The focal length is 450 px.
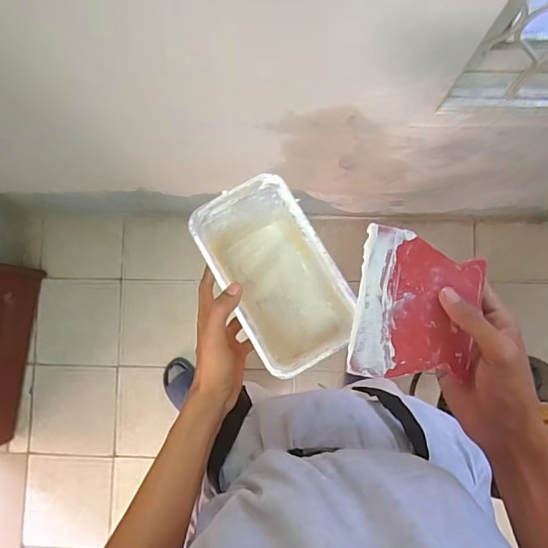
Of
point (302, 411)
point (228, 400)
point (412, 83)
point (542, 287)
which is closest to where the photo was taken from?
point (228, 400)

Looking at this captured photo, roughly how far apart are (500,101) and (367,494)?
0.69 m

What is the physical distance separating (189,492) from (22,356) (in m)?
1.38

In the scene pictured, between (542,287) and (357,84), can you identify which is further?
(542,287)

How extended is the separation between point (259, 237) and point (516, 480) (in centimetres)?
38.9

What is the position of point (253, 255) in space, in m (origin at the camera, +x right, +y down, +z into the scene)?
(-0.027, -0.025, 0.600)

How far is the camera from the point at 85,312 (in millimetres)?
1592

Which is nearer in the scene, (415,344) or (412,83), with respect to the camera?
(415,344)

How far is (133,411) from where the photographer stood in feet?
5.14

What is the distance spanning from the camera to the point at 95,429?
5.069 feet

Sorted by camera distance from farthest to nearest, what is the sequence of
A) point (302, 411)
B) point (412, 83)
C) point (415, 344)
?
point (412, 83)
point (302, 411)
point (415, 344)

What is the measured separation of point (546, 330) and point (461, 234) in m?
0.41

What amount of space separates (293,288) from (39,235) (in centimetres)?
135.7

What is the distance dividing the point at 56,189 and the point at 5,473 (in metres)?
1.01

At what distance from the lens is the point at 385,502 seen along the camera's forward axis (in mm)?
327

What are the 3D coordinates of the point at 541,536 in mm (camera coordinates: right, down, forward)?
(204, 199, 339)

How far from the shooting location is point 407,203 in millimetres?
1337

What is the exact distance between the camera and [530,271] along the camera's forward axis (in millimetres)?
1480

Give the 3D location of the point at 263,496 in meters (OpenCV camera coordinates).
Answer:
(-0.008, 0.176, 0.353)

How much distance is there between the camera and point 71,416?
1.55m

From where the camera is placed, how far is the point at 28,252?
5.219 feet

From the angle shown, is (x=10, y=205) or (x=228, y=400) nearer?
(x=228, y=400)

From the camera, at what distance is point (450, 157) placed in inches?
38.50
